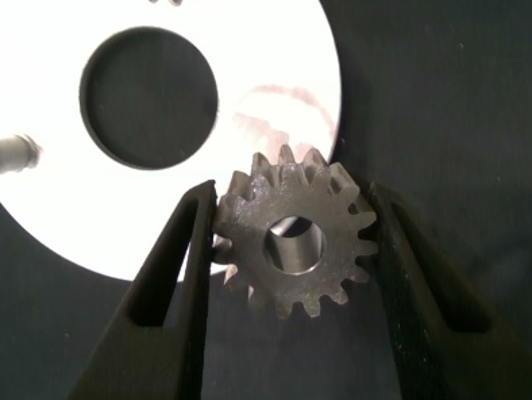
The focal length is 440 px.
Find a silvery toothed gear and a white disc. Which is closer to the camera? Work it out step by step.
Silvery toothed gear: at (278, 266), depth ≈ 10.9 cm
White disc: at (93, 204), depth ≈ 16.6 cm
Compare the depths: 10.9 < 16.6
Closer to the camera: silvery toothed gear
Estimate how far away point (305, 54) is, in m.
0.155
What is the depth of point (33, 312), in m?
0.181
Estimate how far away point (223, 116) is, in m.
0.159
